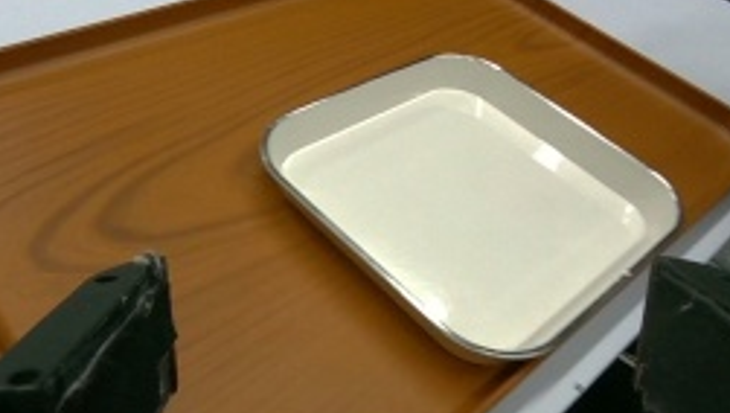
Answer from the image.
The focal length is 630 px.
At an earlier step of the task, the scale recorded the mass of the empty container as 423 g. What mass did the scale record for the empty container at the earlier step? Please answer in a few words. It recorded 423 g.
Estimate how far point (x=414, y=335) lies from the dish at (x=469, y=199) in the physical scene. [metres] 0.085 metres.
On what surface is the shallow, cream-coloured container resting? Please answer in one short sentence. The cream-coloured container is resting on a brown tray with a wood-grain pattern.
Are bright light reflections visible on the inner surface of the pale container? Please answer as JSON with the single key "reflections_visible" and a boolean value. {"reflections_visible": true}
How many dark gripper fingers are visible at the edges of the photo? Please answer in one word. Two
